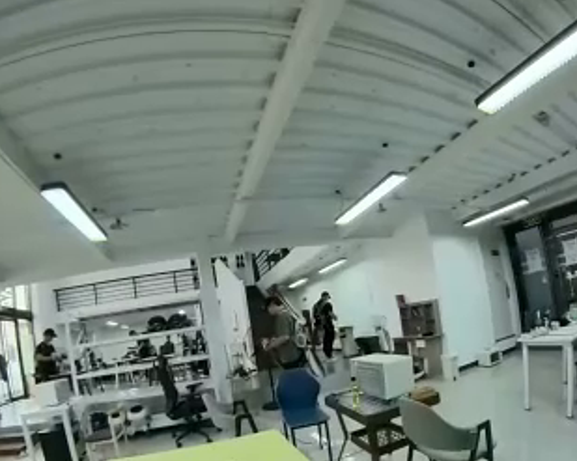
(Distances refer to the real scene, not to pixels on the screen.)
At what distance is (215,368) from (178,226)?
2.99 meters

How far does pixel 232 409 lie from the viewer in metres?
2.90

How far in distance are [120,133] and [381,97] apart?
2839 millimetres

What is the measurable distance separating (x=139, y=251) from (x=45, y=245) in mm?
1956

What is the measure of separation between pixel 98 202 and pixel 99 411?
12.883 feet

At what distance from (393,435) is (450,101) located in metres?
3.86

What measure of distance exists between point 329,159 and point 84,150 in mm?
3220

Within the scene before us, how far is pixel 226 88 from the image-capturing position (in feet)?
9.07

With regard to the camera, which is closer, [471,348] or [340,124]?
[340,124]

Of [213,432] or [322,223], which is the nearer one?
[213,432]

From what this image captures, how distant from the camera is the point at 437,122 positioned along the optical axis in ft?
12.95

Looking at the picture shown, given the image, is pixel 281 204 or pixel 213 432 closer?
pixel 213 432

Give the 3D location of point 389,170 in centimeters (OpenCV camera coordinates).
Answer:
(170.3, -105.2, 510.9)

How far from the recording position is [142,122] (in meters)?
2.79

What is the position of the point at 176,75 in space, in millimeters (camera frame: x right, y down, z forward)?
(-901, -1420, 2436)

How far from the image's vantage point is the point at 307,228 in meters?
7.24

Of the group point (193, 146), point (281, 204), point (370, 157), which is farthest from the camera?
point (281, 204)

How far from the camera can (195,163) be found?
375.0 cm

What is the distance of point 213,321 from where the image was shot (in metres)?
5.56

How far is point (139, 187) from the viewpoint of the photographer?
3831 millimetres

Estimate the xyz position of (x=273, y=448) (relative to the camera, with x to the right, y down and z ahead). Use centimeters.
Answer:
(-3.1, 105.2, 113.3)

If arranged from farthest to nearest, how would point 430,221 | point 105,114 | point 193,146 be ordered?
point 430,221 > point 193,146 > point 105,114

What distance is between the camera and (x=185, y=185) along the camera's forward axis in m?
4.19
